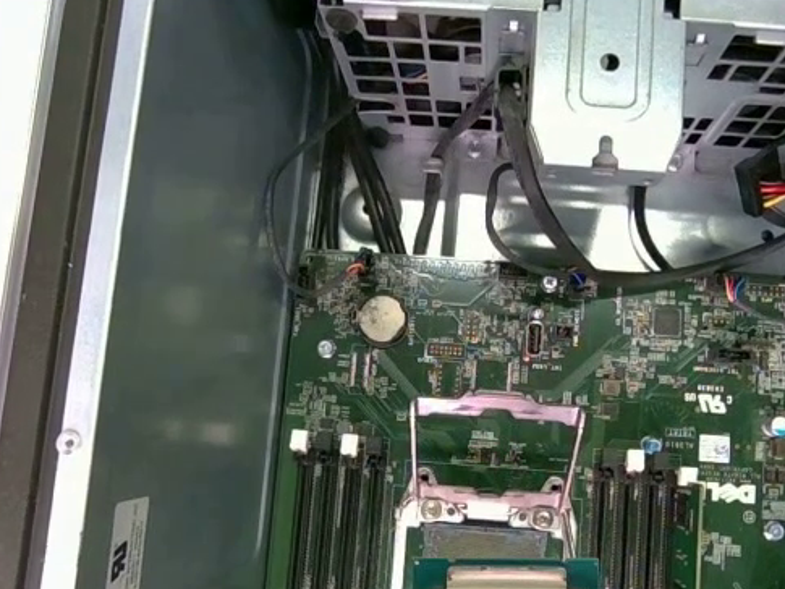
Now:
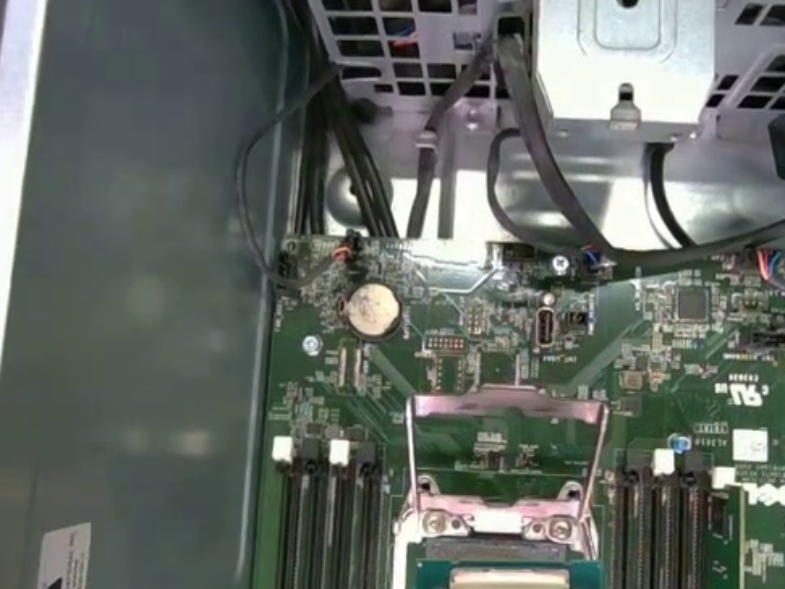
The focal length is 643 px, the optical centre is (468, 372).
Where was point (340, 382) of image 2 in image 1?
[351, 383]
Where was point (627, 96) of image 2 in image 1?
[606, 147]
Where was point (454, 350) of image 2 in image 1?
[453, 356]
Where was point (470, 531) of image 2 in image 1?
[463, 518]
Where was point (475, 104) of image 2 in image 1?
[478, 135]
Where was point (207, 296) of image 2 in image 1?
[239, 306]
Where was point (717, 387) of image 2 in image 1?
[687, 396]
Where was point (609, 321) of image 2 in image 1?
[592, 334]
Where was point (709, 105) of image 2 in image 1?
[688, 143]
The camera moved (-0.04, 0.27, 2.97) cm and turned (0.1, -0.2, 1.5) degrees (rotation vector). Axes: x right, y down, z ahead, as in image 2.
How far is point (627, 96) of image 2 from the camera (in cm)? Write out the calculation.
Same point in image 1: (606, 147)
Lens distortion: small
With the camera's turn undone = (606, 147) rotated by (-0.1, 0.2, -1.5) degrees = (602, 145)
Shift in y = 145 - 96 = 49 px
Pixels from centre = 145 - 372 = -227 px
Depth = (focal length * move down - pixels from centre * move ahead) / shift = (643 * 0.27 - (-227) * 2.97) / 49 = (173.61 - (-674.19)) / 49 = 847.8 / 49 = 17.3 cm
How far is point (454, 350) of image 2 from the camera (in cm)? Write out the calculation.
Same point in image 1: (453, 356)
Lens distortion: small
With the camera's turn undone = (453, 356) rotated by (-0.1, 0.2, -1.5) degrees = (455, 357)
Shift in y = 357 - 350 = 7 px, too small to triangulate
Depth ≈ 24.8 cm
